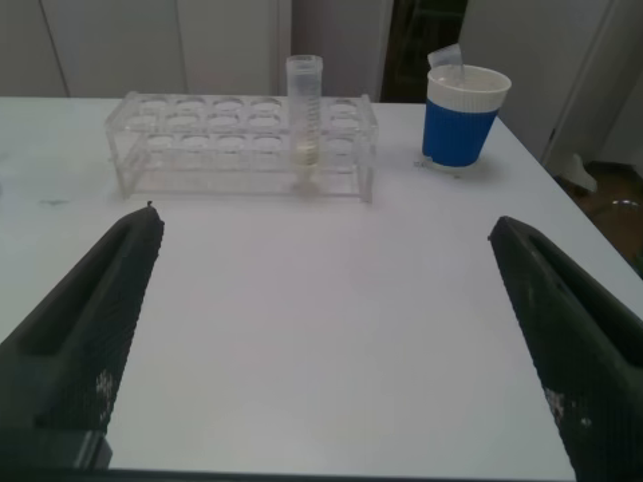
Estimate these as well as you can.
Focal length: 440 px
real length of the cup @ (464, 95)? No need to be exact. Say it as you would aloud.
ten centimetres
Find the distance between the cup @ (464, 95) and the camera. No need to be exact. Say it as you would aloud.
forty centimetres
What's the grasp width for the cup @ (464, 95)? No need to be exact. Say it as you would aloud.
six centimetres
